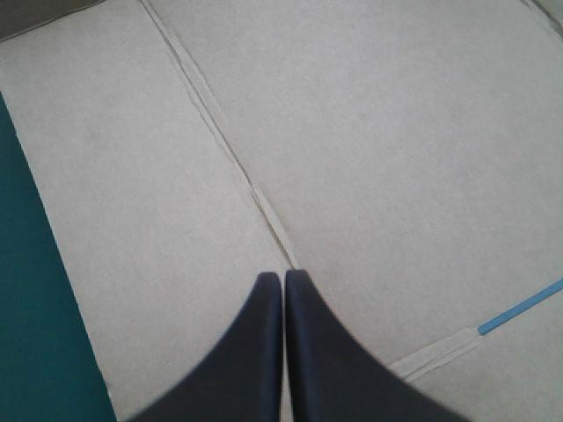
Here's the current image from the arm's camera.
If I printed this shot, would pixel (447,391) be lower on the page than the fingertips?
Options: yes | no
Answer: yes
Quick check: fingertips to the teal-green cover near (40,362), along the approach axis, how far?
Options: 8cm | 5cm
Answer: 8cm
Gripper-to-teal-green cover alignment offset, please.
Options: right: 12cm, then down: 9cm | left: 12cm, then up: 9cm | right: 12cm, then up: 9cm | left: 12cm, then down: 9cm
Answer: left: 12cm, then down: 9cm
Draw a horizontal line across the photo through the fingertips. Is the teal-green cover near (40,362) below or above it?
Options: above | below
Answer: below
